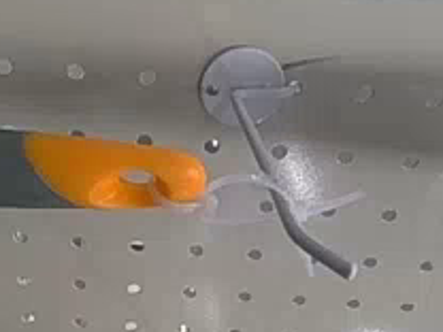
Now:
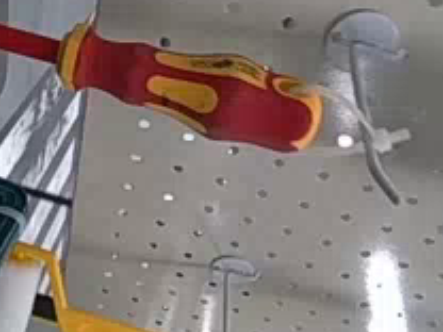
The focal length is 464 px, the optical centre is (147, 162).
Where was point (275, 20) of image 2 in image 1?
out of view
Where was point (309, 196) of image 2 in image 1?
out of view
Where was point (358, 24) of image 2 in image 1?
out of view
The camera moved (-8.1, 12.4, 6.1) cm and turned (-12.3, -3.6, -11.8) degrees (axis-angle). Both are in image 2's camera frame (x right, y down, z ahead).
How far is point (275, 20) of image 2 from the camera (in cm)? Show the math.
Same point in image 1: out of view, so can't triangulate
Depth by eye ≈ 23.1 cm
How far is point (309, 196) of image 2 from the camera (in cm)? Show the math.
Same point in image 1: out of view, so can't triangulate
Depth by eye ≈ 30.2 cm
